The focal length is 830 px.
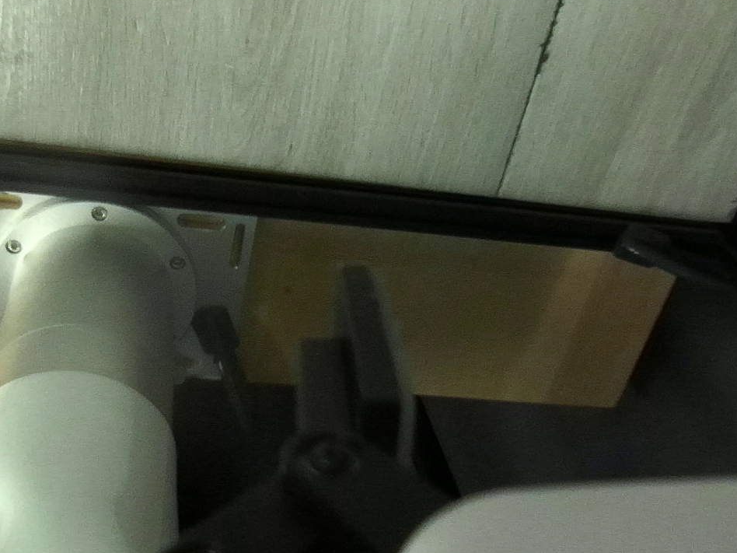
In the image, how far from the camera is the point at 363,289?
13.7 centimetres

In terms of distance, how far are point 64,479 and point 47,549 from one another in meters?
0.03

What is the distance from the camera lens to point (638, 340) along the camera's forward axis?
629 millimetres

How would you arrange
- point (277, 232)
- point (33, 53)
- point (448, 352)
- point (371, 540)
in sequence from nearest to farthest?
point (371, 540) → point (33, 53) → point (277, 232) → point (448, 352)

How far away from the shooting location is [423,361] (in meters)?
0.60

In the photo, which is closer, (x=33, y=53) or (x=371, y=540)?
(x=371, y=540)

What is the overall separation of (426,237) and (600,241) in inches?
4.34

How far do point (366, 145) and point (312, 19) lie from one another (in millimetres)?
82

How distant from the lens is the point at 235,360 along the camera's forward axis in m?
0.55

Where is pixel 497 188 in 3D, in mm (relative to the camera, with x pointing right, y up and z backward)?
(80, 55, -539)

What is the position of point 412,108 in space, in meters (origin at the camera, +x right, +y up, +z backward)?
(0.025, 0.098, -0.500)

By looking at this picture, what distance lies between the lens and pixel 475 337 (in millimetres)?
599

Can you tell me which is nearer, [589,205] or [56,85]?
[56,85]

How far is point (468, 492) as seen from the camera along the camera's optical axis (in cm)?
86.3

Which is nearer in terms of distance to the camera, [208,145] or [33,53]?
[33,53]

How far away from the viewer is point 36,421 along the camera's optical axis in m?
0.32

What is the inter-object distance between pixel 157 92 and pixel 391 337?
0.37 m

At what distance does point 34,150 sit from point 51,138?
0.01 metres

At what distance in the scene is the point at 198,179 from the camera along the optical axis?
48.2cm

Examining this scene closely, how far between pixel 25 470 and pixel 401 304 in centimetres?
30.8

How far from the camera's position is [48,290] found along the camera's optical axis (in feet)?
1.32

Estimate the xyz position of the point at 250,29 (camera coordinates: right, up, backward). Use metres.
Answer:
(-0.065, 0.135, -0.456)

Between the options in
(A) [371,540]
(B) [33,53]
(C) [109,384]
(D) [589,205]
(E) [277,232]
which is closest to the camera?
(A) [371,540]
